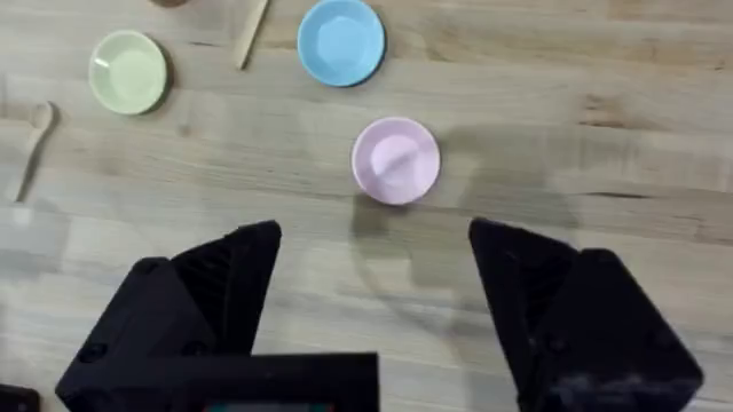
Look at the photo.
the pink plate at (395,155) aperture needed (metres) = 0.078
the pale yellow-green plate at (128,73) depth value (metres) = 0.406
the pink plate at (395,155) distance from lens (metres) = 0.377
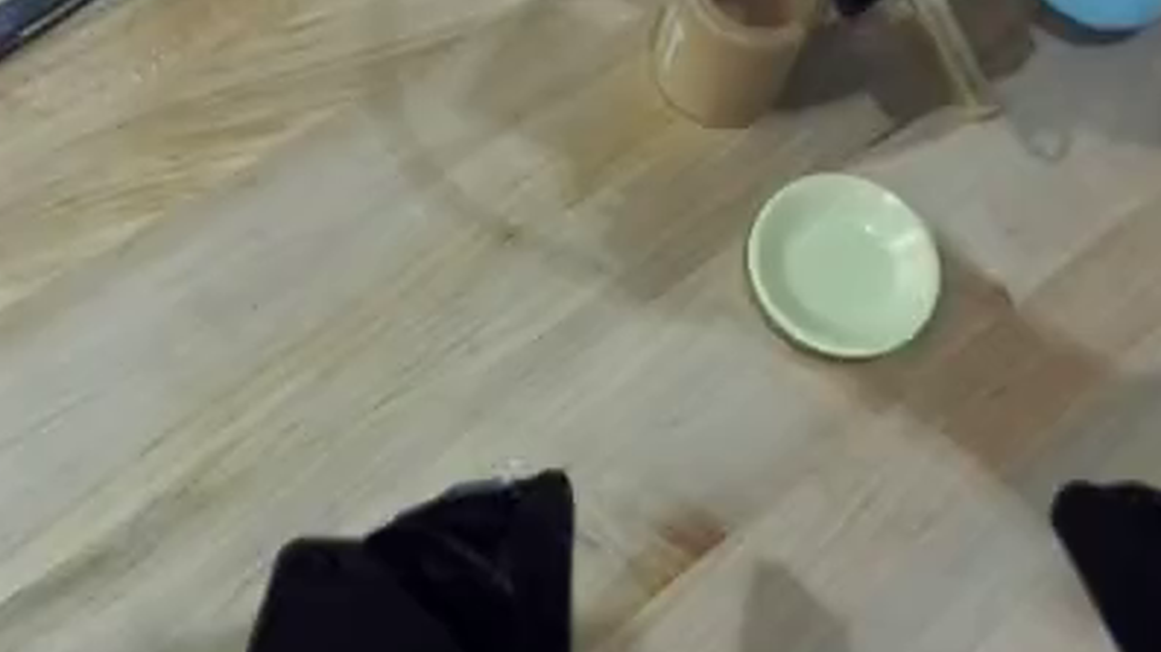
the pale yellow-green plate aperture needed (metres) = 0.079
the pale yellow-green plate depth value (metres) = 0.436
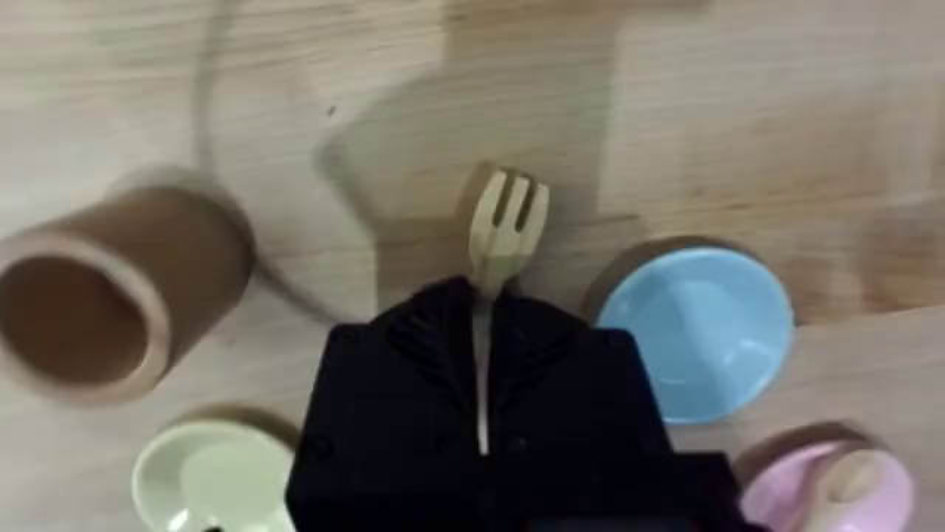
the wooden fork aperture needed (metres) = 0.026
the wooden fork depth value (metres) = 0.205
